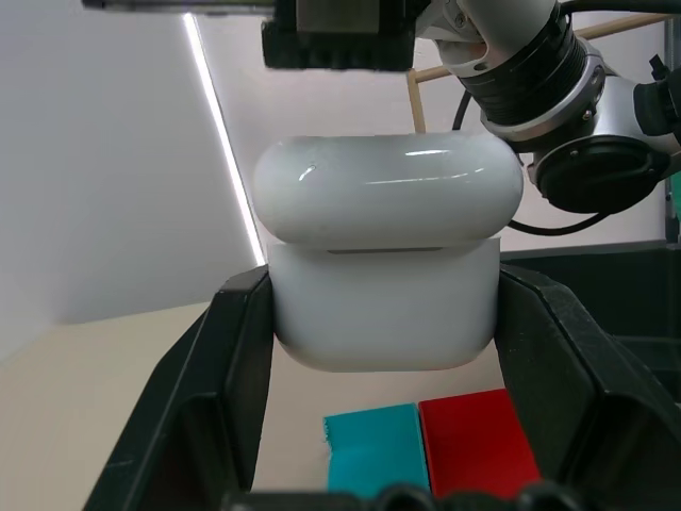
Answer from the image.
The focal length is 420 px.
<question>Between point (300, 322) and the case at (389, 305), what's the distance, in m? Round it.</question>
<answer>0.02 m</answer>
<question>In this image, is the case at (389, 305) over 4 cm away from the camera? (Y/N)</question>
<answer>Y</answer>
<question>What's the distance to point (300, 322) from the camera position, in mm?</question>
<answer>89 mm</answer>
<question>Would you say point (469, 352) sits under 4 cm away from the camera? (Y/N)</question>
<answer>N</answer>
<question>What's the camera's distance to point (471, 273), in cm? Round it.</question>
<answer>8 cm</answer>
